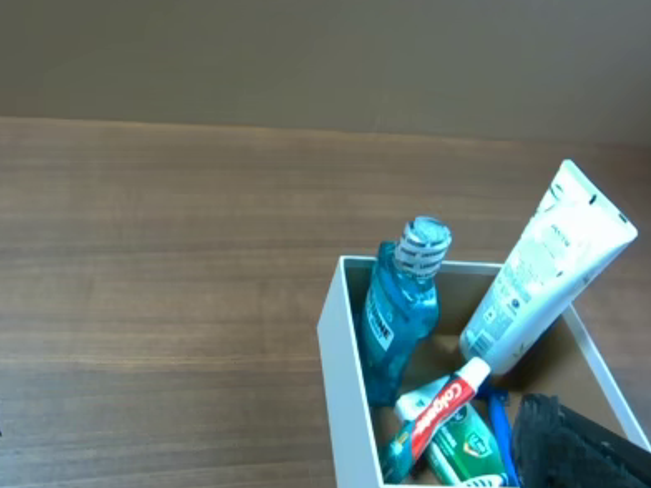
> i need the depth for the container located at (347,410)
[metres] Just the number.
0.393
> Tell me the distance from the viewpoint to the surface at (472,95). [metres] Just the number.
0.753
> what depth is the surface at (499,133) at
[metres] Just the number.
0.811
